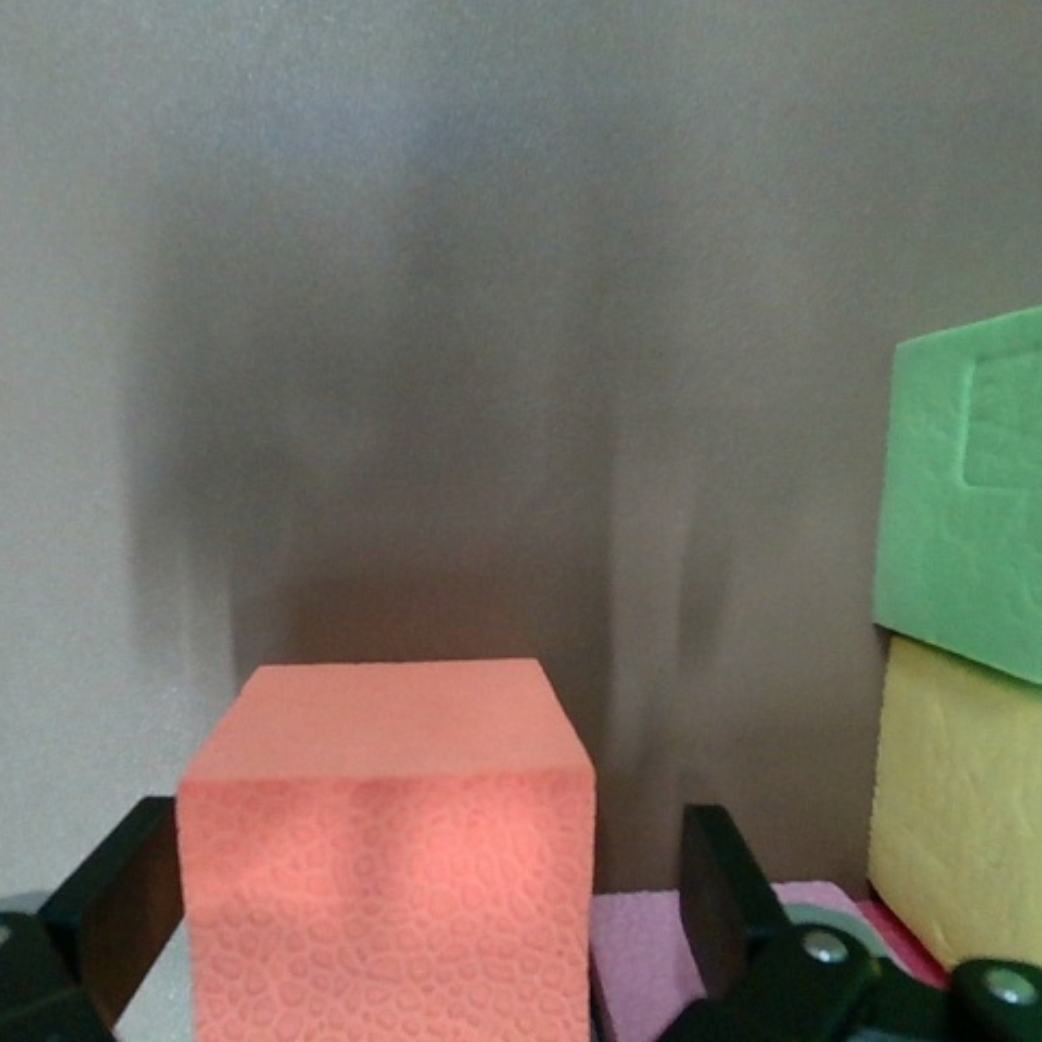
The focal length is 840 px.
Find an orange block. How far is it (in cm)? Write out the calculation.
Pixel: (387, 819)
Edge pixels: (181, 850), (591, 850)
Size in pixels = 591 − 181 = 410 px
Real size ≈ 5.8 cm
Depth = focal length × real size / size in pixels = 840 × 5.8 / 410 = 11.9 cm
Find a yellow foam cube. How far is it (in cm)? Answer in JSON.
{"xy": [1025, 804], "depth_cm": 13.8}
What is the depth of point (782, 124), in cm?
16.9
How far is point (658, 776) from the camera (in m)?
0.185
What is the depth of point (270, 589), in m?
0.175
